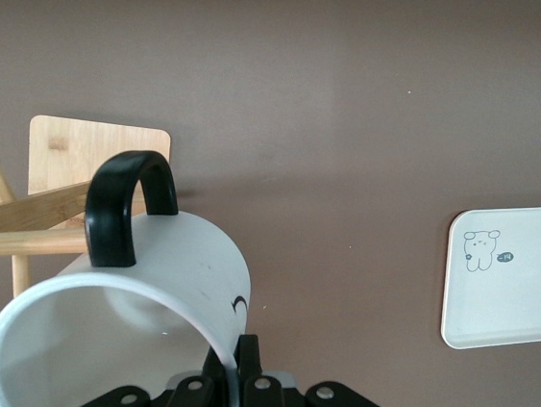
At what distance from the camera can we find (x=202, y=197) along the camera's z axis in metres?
0.480

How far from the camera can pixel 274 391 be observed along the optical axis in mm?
112

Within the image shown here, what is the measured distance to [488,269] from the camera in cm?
56.8

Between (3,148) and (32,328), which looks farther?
(3,148)

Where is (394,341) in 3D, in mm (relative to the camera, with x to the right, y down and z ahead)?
(188, 209, 562)

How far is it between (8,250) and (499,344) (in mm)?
677

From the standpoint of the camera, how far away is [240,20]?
45.6 centimetres

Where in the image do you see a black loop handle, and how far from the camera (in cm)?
[110,216], 12.0 cm

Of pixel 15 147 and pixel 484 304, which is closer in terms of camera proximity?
pixel 15 147

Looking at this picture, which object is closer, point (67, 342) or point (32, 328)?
point (32, 328)

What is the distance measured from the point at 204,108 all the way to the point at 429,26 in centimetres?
31.4

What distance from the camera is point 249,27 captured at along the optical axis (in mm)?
459

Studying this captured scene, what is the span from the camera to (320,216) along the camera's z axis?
0.511m

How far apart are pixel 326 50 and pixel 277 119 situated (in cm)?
10.7

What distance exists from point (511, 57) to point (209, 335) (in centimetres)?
58.6

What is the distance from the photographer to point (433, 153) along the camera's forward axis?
1.725 feet

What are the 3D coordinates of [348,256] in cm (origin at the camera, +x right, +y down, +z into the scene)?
(11.0, 7.5, 52.8)

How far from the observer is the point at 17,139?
1.416 feet
